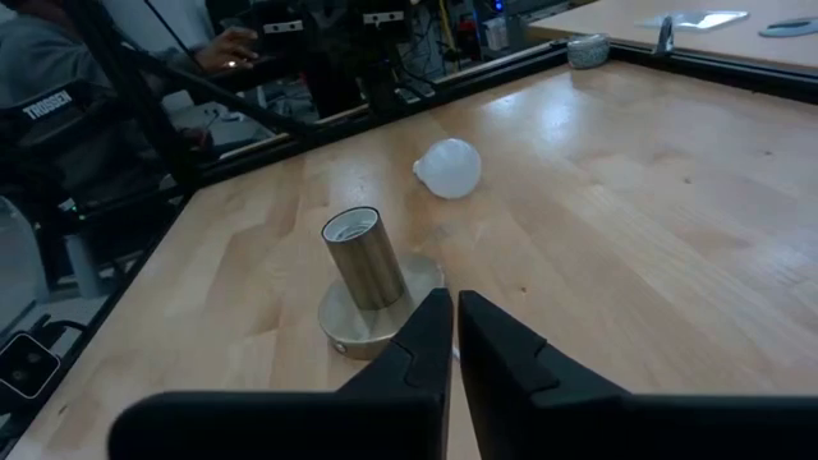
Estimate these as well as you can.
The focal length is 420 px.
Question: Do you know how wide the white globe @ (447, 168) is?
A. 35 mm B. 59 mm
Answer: B.

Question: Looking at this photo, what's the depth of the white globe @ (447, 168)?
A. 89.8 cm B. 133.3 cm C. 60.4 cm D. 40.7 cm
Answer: D.

